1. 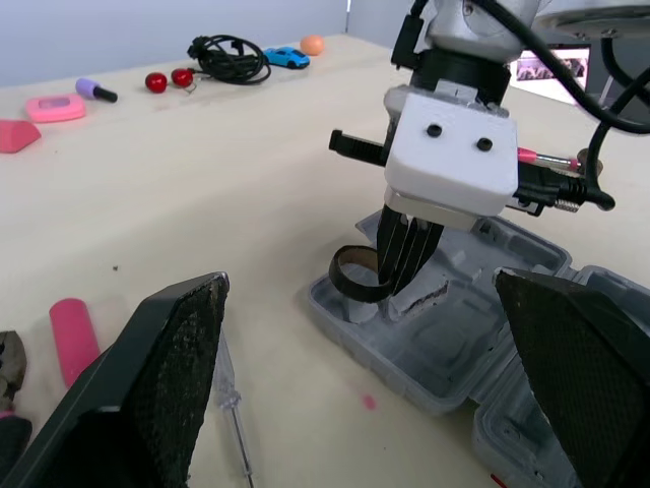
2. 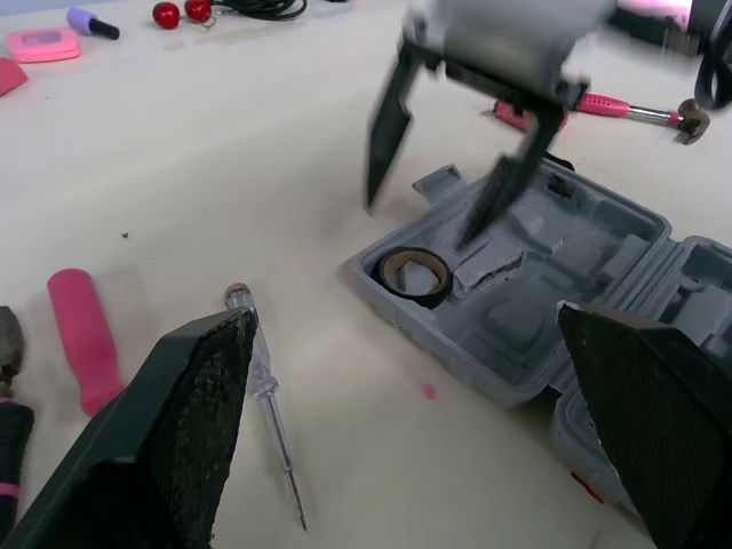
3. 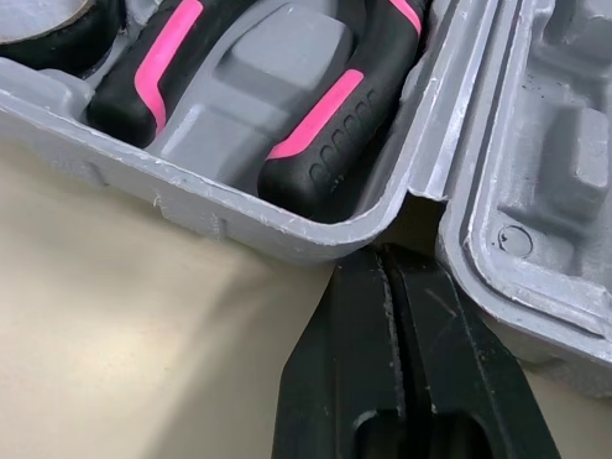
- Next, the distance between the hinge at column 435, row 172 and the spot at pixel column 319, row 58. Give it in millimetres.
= 42
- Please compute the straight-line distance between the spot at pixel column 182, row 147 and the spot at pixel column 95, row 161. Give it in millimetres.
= 17
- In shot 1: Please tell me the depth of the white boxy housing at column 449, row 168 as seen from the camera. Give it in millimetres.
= 134
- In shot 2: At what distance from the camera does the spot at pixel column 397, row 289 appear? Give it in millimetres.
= 239
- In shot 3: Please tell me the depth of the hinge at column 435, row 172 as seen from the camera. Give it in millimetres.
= 82
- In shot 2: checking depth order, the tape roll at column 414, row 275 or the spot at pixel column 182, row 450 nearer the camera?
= spot at pixel column 182, row 450
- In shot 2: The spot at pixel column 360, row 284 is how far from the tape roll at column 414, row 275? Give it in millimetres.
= 31
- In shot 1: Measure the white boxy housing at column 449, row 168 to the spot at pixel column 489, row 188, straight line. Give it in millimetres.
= 14
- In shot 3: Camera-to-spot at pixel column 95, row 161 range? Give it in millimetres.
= 85
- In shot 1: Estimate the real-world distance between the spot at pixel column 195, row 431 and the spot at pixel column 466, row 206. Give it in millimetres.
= 107
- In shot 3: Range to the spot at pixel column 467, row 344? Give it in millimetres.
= 64
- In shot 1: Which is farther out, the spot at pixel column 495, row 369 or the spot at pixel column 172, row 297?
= spot at pixel column 495, row 369
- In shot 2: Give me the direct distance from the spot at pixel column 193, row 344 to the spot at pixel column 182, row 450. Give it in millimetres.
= 16
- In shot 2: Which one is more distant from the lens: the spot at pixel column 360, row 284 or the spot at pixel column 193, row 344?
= spot at pixel column 360, row 284
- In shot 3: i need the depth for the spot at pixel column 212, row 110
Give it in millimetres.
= 100
